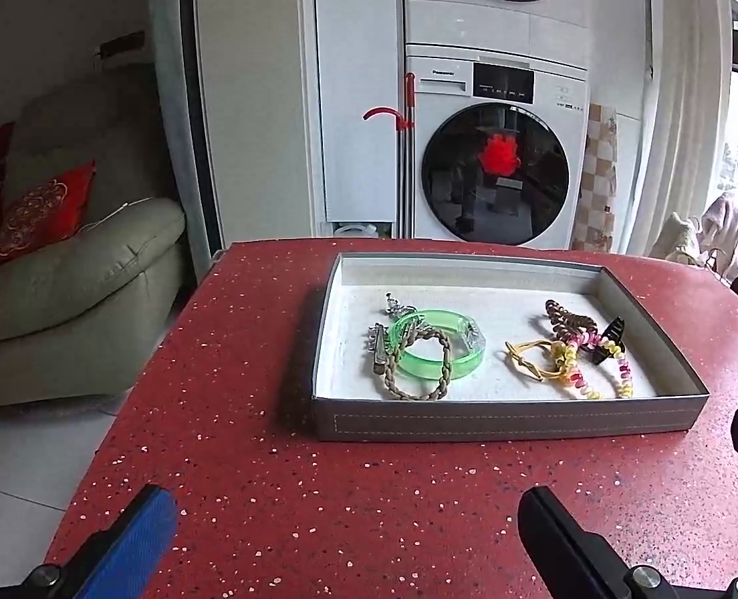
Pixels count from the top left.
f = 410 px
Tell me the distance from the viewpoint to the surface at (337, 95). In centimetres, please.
around 118.3 cm
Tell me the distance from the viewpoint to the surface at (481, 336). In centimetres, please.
around 31.2 cm
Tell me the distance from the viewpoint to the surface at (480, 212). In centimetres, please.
around 132.3 cm
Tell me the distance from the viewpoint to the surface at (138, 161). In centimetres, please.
around 115.1 cm
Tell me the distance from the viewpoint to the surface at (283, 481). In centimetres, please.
around 21.9 cm
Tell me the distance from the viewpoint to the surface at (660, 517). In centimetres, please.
around 18.1 cm
